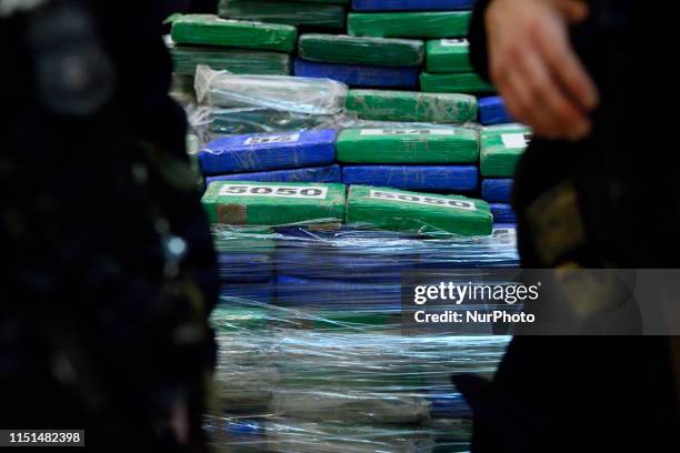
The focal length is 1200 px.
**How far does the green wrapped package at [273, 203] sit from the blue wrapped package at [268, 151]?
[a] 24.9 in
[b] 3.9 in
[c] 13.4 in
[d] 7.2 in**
d

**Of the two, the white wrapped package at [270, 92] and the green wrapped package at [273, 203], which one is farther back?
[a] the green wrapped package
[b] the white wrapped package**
b

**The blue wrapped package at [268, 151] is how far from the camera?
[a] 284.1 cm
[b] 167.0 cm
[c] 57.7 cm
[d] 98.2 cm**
b

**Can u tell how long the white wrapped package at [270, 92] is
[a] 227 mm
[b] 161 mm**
a

